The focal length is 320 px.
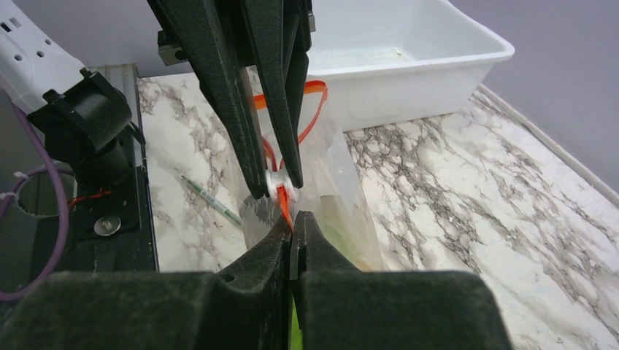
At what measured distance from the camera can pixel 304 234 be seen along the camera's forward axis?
0.358 feet

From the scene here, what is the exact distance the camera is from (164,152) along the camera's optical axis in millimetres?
484

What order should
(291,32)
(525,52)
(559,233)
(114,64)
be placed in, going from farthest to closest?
(525,52)
(114,64)
(559,233)
(291,32)

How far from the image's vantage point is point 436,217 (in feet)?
1.524

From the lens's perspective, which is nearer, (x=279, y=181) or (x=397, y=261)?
(x=279, y=181)

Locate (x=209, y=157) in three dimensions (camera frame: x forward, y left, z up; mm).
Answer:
(489, 158, 31)

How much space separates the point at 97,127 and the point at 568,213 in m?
0.675

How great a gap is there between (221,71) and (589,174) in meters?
0.711

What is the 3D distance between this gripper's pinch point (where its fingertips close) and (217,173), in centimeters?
34.7

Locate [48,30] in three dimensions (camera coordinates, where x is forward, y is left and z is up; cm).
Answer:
(53.1, 44.7, 24.8)

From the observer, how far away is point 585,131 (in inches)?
22.94

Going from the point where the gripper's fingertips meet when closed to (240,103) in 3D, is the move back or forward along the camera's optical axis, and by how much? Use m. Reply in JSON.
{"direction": "back", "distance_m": 0.037}

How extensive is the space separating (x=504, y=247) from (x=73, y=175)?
611 millimetres

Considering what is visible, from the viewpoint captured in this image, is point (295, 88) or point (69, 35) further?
point (69, 35)

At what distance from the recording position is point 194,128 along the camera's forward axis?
0.526 meters

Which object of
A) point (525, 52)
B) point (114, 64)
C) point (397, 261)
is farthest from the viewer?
point (525, 52)

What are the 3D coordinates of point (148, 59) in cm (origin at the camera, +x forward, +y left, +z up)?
(62.7, 32.6, 23.6)

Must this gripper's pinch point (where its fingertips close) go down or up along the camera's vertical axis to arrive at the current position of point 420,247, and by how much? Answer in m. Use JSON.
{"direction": "down", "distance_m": 0.077}

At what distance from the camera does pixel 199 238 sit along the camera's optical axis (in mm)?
399

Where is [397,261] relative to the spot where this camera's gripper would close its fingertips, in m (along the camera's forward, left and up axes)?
(0.262, -0.118, -0.091)

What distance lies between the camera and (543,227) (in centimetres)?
47.8

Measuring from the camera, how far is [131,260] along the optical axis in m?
0.370

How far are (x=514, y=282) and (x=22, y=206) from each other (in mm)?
641

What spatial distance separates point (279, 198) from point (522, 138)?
65.9 centimetres

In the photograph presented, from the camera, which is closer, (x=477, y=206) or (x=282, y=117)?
(x=282, y=117)

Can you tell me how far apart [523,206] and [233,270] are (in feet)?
1.815

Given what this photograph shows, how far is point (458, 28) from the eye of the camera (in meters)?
0.620
